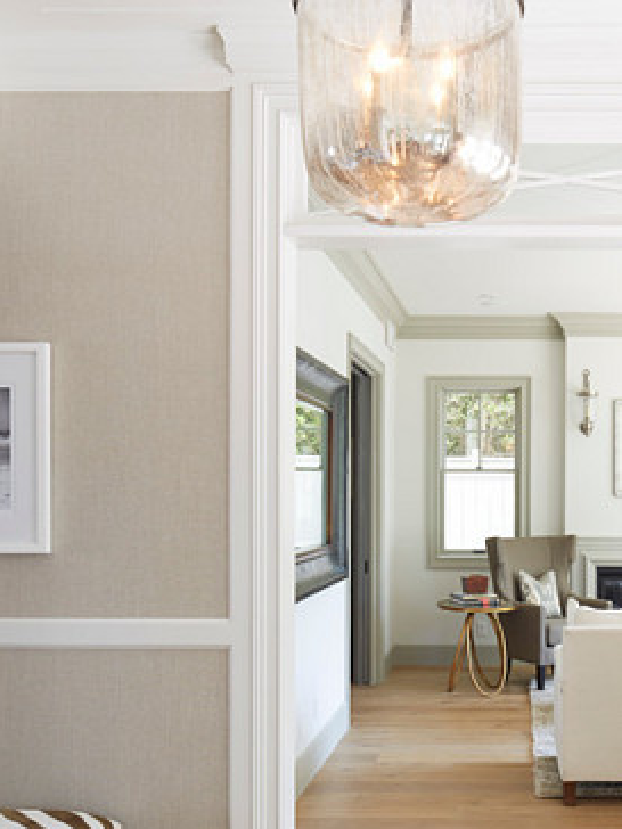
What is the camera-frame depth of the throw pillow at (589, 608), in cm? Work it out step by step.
Opposite edges: (564, 610), (614, 614)
True size across the view ~ 21.9 cm
Apparent size = sqrt((614 - 564)**2 + (614 - 610)**2) = 50 px
Focal length ~ 1100 px
Depth = focal length * true size / apparent size = 1100 * 21.9 / 50 = 481.8 cm
